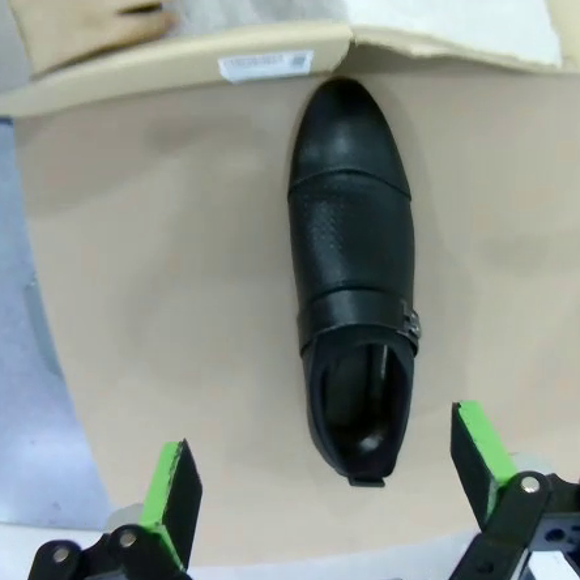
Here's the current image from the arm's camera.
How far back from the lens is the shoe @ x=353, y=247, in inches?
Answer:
11.4 inches
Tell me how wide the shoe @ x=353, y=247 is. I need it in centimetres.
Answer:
7.8 centimetres
